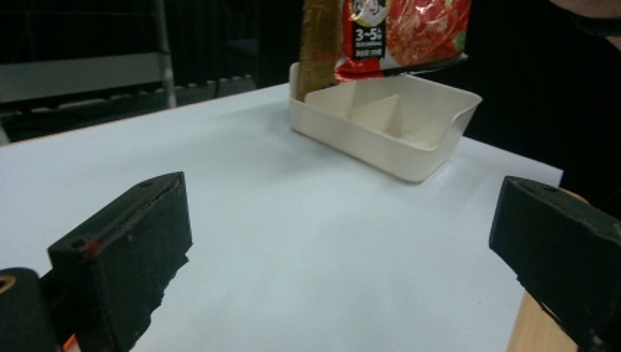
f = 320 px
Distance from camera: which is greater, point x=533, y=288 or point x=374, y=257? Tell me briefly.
Farther: point x=374, y=257
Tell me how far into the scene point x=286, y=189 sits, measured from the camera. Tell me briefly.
It's roughly 35 cm from the lens.
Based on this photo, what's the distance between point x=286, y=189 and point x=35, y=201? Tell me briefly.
23 cm or so.
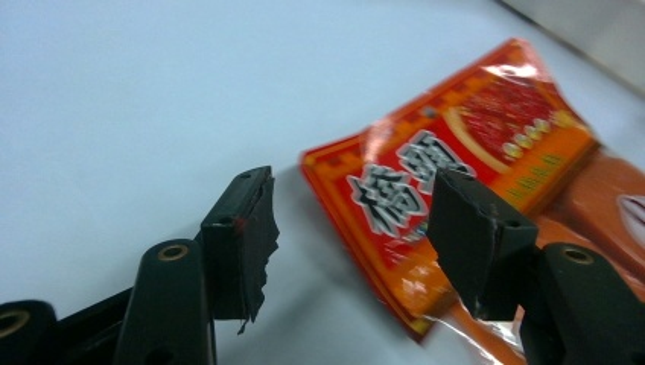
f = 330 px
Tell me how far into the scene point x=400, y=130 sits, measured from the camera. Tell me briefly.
It's roughly 17 cm from the lens.
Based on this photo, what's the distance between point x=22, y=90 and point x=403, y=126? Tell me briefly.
20 cm or so.
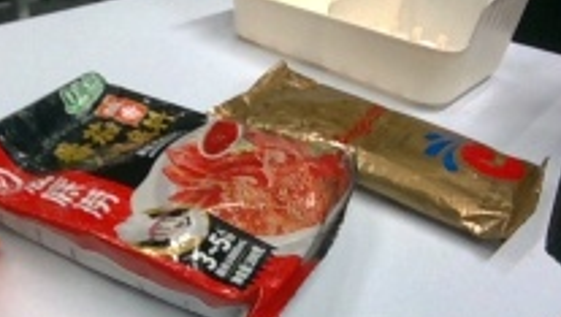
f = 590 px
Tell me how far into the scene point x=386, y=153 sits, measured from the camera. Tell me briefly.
It's roughly 36 cm from the lens.
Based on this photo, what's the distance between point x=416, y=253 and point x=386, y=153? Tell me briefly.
7 cm or so.
